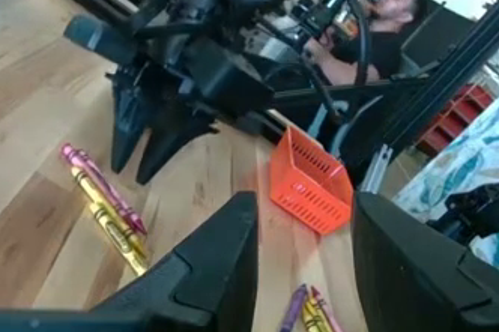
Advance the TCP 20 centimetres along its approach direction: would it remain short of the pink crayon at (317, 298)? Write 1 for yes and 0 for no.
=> 1
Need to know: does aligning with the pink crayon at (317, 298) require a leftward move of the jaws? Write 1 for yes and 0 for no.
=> 0
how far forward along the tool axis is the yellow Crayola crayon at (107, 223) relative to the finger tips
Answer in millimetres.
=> ~228 millimetres
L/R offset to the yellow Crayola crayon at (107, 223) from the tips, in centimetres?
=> 13.3 centimetres to the left
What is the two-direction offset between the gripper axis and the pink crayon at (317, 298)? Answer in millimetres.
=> 39 millimetres to the right, then 266 millimetres down
